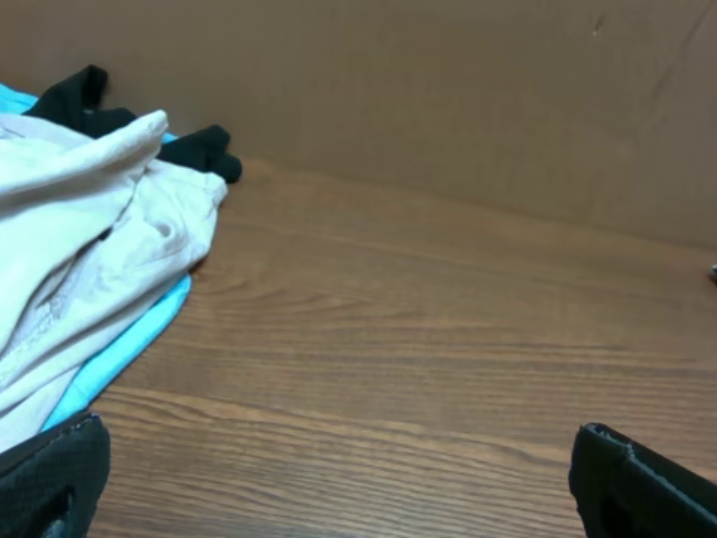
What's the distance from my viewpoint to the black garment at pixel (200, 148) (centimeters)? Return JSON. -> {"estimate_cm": 51.2}
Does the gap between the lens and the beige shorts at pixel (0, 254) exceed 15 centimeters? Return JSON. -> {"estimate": true}
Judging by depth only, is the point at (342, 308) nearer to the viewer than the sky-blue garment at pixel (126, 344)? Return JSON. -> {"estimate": false}
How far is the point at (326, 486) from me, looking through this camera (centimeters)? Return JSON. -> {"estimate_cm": 25.5}
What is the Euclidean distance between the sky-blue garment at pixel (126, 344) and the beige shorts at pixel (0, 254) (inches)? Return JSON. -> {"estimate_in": 3.4}
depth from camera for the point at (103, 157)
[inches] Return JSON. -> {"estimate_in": 13.9}
